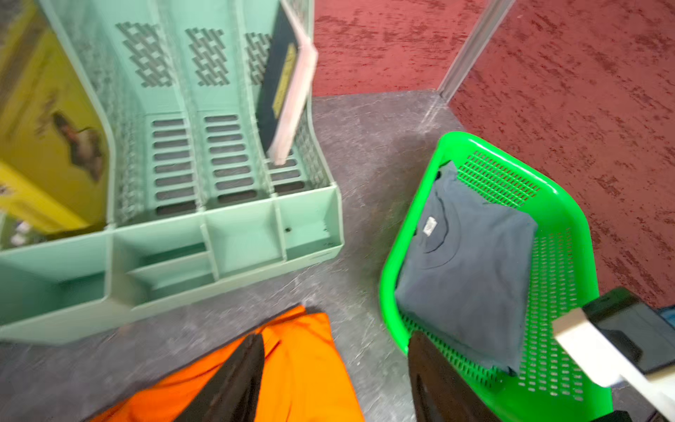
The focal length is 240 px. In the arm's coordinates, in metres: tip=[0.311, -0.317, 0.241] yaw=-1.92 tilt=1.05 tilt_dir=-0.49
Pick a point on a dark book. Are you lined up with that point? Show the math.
Dark book: at (282, 83)
Where the gripper would land, going straight down: (291, 361)
Error right in the image: about -0.052 m
Error up in the image: about 0.311 m
Image right, in the arm's axes = (cos(yaw), sin(yaw)) = (cos(-1.92), sin(-1.92)) = (-0.342, -0.940)
Image up, in the arm's axes = (-sin(yaw), cos(yaw)) = (0.940, -0.342)
Move = error right * image right + error up * image up = -0.052 * (-0.342, -0.940) + 0.311 * (0.940, -0.342) = (0.310, -0.057) m
Goal = tip + move = (0.311, -0.317) + (0.310, -0.057) = (0.621, -0.374) m
Distance to move = sqrt(0.310^2 + (-0.057)^2) = 0.315 m
Lined up (within 0.02 m)? 0.315 >= 0.02, so no
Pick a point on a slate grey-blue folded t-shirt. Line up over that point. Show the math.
Slate grey-blue folded t-shirt: at (471, 269)
Where the gripper would land, going straight down: (291, 361)
Error right in the image: about 0.275 m
Error up in the image: about 0.118 m
Image right, in the arm's axes = (cos(yaw), sin(yaw)) = (cos(-1.92), sin(-1.92)) = (-0.342, -0.940)
Image up, in the arm's axes = (-sin(yaw), cos(yaw)) = (0.940, -0.342)
Move = error right * image right + error up * image up = 0.275 * (-0.342, -0.940) + 0.118 * (0.940, -0.342) = (0.017, -0.299) m
Goal = tip + move = (0.311, -0.317) + (0.017, -0.299) = (0.328, -0.616) m
Distance to move = sqrt(0.017^2 + (-0.299)^2) = 0.299 m
Lined up to begin with (within 0.02 m)? 0.299 >= 0.02, so no
